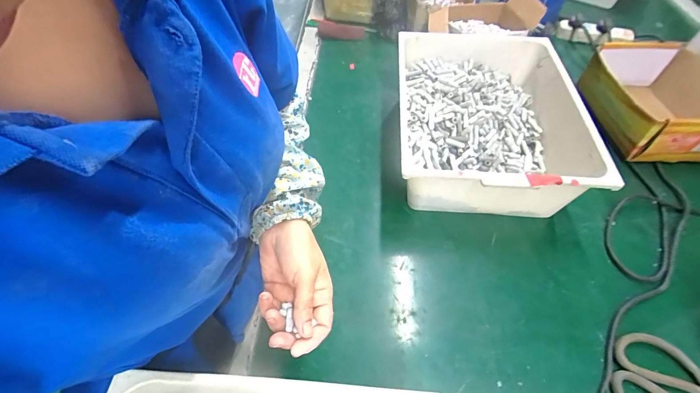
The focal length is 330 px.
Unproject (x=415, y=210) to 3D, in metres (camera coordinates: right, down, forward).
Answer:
(0.107, 0.023, 0.543)

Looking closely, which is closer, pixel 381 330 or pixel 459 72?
pixel 381 330

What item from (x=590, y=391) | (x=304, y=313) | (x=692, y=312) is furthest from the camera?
(x=692, y=312)

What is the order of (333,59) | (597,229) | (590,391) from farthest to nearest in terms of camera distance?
(333,59), (597,229), (590,391)

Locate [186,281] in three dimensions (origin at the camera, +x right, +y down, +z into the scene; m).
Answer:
(-0.100, 0.052, 0.203)

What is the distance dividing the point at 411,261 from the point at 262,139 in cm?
31.7

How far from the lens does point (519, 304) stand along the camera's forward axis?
441mm

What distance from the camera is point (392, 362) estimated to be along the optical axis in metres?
0.414

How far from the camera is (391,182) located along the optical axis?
576 millimetres

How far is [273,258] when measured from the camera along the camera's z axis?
0.325 meters

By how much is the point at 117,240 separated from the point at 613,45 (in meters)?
1.098

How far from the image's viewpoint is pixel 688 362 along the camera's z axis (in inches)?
15.36

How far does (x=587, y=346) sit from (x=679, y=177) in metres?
0.382

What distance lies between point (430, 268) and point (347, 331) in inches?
5.87

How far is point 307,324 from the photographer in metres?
0.298

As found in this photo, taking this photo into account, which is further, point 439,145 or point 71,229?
point 439,145

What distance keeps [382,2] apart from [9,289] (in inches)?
35.36

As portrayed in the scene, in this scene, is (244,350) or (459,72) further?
(459,72)

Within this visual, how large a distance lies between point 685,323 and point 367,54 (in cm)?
76.2

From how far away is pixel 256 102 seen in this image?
0.248 m

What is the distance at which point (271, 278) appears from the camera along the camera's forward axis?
32.9cm

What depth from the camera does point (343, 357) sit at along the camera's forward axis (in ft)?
1.363

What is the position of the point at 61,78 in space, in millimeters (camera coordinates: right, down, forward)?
(-126, -52, 146)
